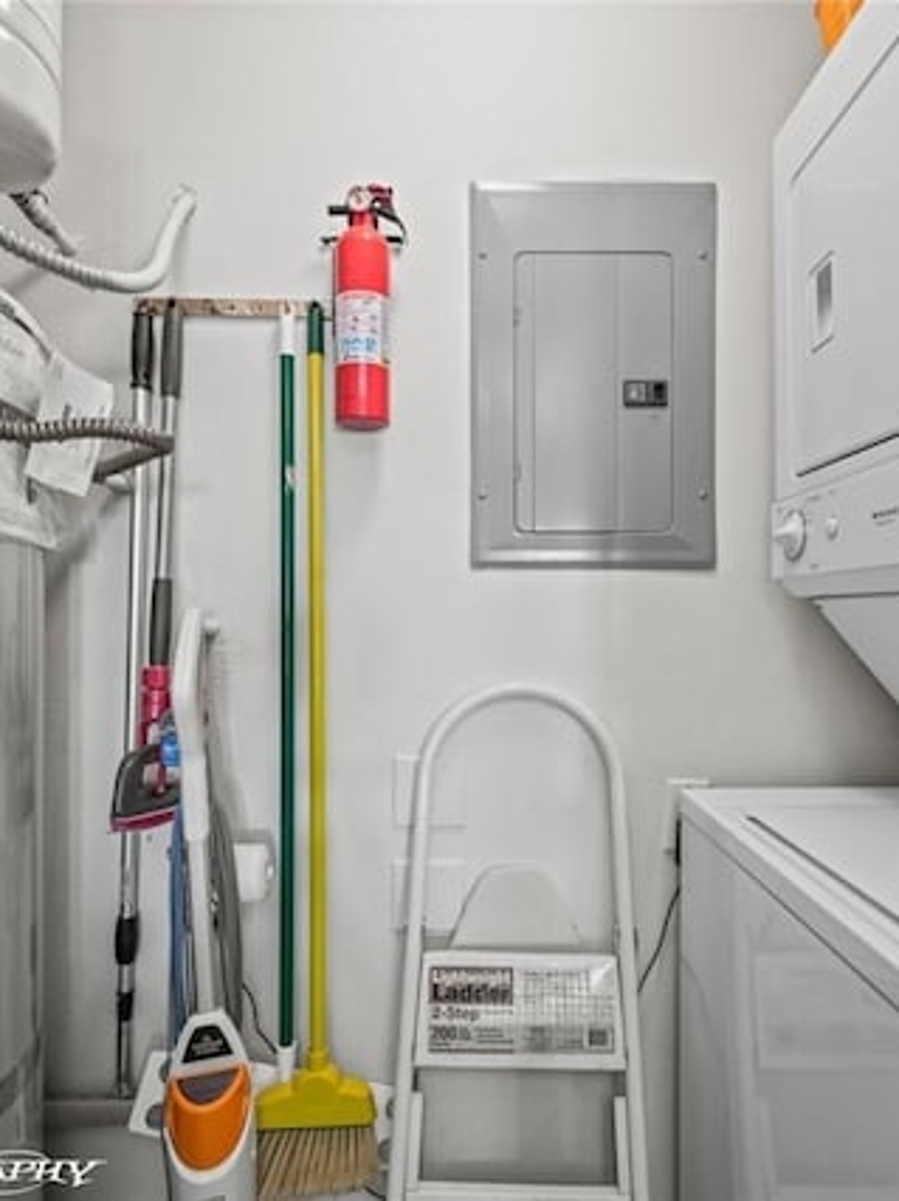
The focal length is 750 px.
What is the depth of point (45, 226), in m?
1.053
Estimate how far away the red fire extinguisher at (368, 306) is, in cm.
119.9
